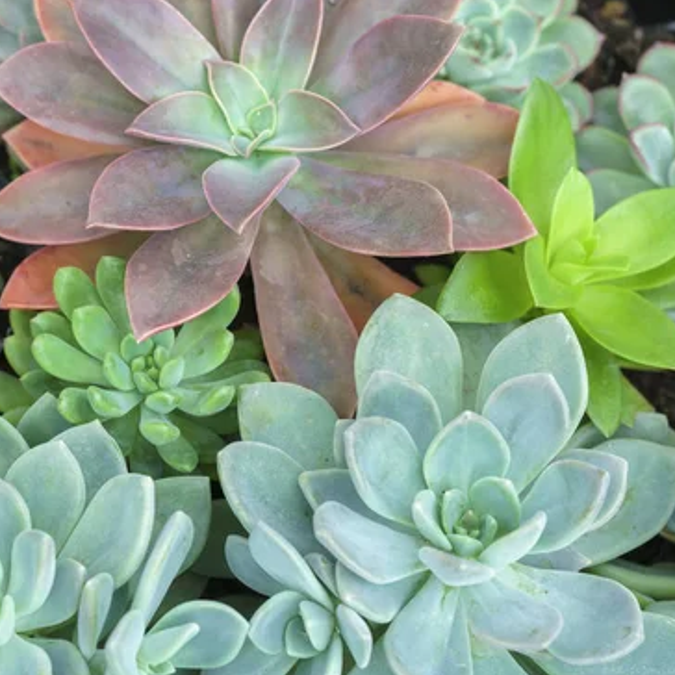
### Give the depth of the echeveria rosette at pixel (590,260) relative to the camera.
about 40.5cm

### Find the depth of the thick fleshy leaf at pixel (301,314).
about 40.1cm

